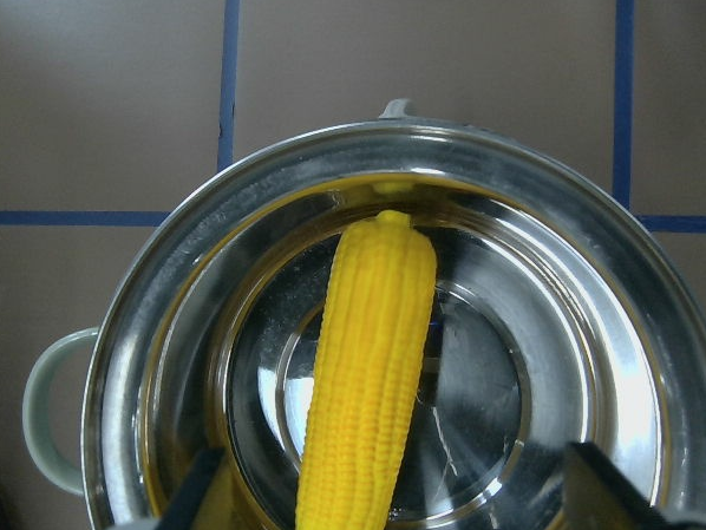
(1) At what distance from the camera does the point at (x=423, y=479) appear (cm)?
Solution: ~29.2 centimetres
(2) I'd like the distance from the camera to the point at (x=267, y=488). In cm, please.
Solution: ~29.2 centimetres
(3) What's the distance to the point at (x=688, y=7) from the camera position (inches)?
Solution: ~12.5 inches
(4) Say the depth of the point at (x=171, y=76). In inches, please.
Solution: ~14.2 inches
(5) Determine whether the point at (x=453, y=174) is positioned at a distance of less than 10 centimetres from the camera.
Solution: no
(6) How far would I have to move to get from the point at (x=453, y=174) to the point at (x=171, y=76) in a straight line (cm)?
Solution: ~23.4 centimetres
